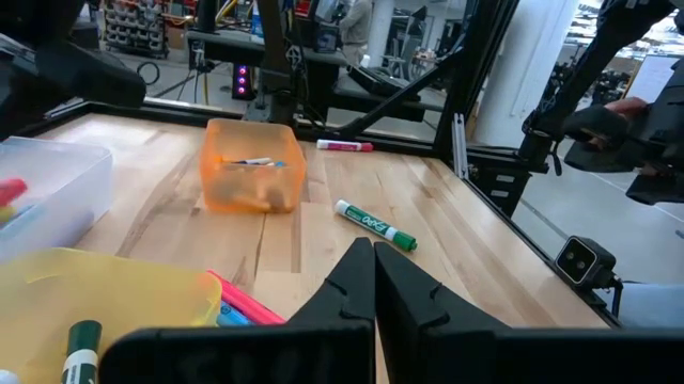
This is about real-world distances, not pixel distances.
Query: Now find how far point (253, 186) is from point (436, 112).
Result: 633 mm
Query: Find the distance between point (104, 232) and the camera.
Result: 350 mm
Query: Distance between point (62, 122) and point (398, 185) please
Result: 580 mm
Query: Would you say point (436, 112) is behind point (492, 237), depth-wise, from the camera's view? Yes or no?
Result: yes
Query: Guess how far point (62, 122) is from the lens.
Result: 578 mm
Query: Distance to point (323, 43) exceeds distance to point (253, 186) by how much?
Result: 609 mm
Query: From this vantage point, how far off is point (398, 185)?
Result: 605 mm
